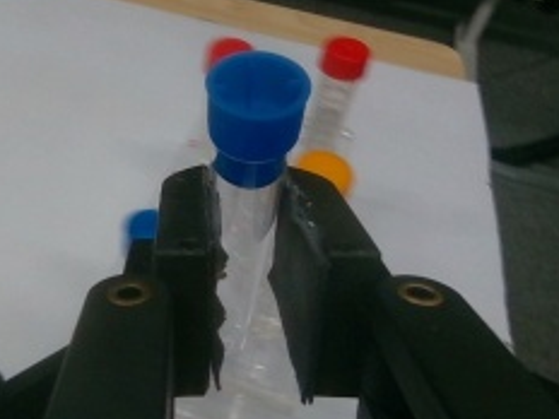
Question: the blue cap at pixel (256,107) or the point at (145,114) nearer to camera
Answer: The nearer one is the blue cap at pixel (256,107).

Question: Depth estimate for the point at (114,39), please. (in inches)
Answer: About 16.7 in.

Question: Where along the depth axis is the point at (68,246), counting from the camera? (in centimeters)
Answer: Depth: 28.1 cm.

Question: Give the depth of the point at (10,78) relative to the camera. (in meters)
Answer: 0.366 m.

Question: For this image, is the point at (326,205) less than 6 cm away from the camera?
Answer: No

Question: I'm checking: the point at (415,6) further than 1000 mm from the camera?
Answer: Yes

